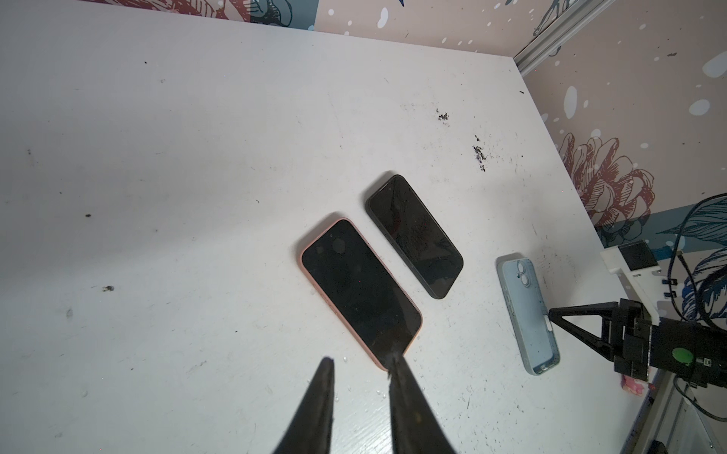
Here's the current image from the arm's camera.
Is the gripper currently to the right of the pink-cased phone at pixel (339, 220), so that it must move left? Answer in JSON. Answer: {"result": true}
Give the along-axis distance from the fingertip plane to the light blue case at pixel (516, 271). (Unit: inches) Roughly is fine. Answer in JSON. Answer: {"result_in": 10}
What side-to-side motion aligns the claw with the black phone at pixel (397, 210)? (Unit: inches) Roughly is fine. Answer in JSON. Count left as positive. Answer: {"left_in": -2}
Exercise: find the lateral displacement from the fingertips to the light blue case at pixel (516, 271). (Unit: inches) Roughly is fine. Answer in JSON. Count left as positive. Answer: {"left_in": -10}
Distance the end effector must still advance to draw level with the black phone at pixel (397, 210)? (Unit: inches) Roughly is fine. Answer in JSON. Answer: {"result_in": 9}
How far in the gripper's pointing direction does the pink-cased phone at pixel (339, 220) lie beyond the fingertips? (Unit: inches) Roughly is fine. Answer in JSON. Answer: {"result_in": 8}
